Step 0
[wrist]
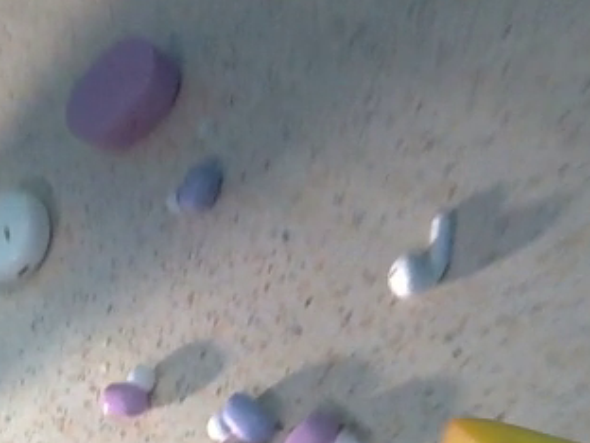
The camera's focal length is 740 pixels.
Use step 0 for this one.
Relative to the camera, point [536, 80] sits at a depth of 27.4 centimetres.
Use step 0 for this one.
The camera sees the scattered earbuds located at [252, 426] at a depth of 28.1 centimetres.
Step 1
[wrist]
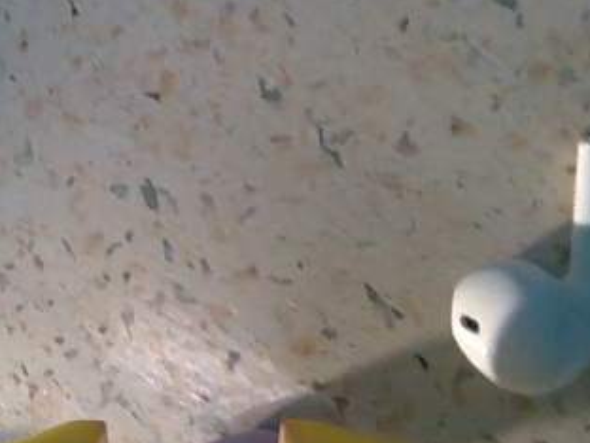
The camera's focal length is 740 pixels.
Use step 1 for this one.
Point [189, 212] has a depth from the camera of 11.7 centimetres.
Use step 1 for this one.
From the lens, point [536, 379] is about 9.1 centimetres away.
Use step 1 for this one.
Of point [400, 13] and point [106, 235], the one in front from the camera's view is point [400, 13].
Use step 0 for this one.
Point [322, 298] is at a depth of 29.3 centimetres.
